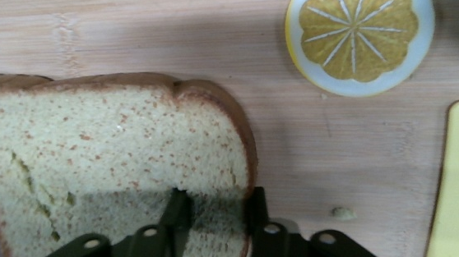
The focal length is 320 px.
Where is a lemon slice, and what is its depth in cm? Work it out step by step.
Location: (359, 16)
Endpoints: (285, 24), (433, 24)
Size in pixels = 433 - 285 = 148 px
Real size ≈ 5.8 cm
Depth = focal length · real size / size in pixels = 320 · 5.8 / 148 = 12.5 cm
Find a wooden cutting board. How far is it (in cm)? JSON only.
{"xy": [202, 20], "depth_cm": 14.2}
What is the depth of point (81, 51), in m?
0.15
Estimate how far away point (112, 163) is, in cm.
14.9
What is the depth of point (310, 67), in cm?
13.7
